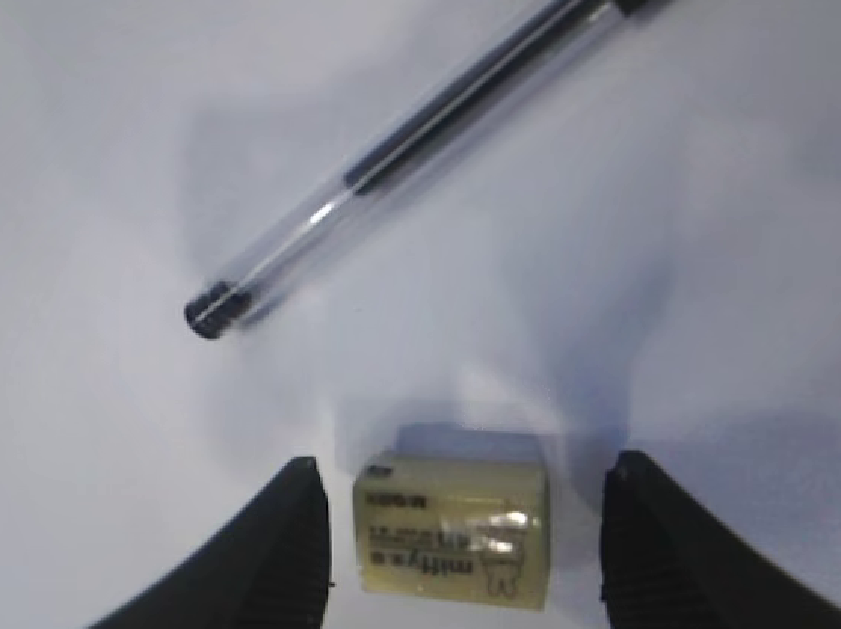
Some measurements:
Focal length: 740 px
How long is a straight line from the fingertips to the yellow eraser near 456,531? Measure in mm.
about 9 mm
